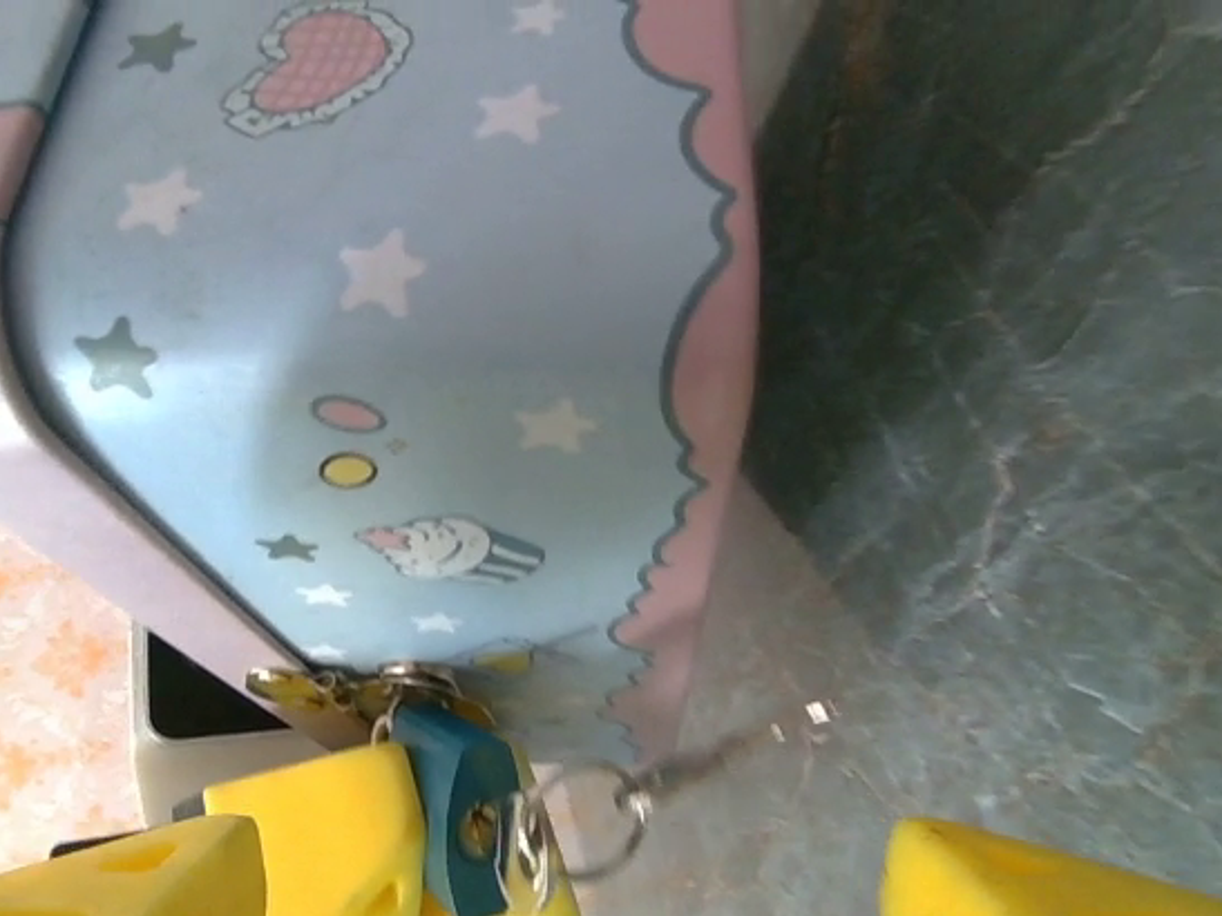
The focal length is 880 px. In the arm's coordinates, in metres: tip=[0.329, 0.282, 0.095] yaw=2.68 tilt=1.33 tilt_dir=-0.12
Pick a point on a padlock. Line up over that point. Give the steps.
Padlock: at (454, 787)
Where the gripper would land: (1184, 697)
Offset right in the picture ≈ -0.020 m
Offset up in the picture ≈ -0.016 m
Picture right, in the arm's axes = (cos(yaw), sin(yaw)) = (cos(2.68), sin(2.68)) = (-0.895, 0.445)
Picture up, in the arm's axes = (-sin(yaw), cos(yaw)) = (-0.445, -0.895)
Move = offset right · picture right + offset up · picture up = -0.020 · (-0.895, 0.445) + (-0.016) · (-0.445, -0.895) = (0.025, 0.005) m
Goal = tip + move = (0.329, 0.282) + (0.025, 0.005) = (0.354, 0.287) m
Distance to move = √(0.025² + 0.005²) = 0.025 m
Lined up to begin with (within 0.02 m)? 0.025 ≥ 0.02, so no
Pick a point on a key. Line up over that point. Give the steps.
Key: at (483, 832)
Where the gripper would land: (1184, 697)
Offset right in the picture ≈ -0.017 m
Offset up in the picture ≈ -0.023 m
Picture right, in the arm's axes = (cos(yaw), sin(yaw)) = (cos(2.68), sin(2.68)) = (-0.895, 0.445)
Picture up, in the arm's axes = (-sin(yaw), cos(yaw)) = (-0.445, -0.895)
Move = offset right · picture right + offset up · picture up = -0.017 · (-0.895, 0.445) + (-0.023) · (-0.445, -0.895) = (0.025, 0.013) m
Goal = tip + move = (0.329, 0.282) + (0.025, 0.013) = (0.354, 0.295) m
Distance to move = √(0.025² + 0.013²) = 0.028 m
Lined up to begin with (within 0.02 m)? 0.028 ≥ 0.02, so no
